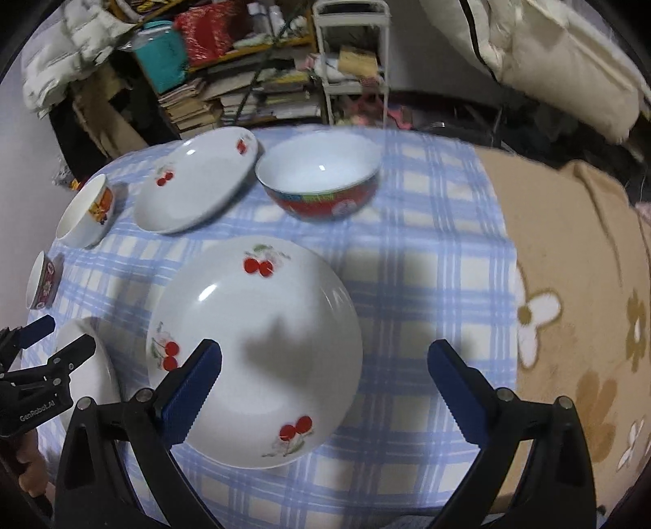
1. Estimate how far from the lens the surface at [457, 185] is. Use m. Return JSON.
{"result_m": 0.239}
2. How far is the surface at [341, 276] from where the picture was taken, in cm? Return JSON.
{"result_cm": 20.6}
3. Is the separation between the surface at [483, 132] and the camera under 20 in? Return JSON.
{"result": false}
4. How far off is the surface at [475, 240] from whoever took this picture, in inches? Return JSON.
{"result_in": 7.7}
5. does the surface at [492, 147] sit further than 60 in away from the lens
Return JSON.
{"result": false}
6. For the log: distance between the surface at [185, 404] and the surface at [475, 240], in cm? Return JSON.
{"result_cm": 23.6}
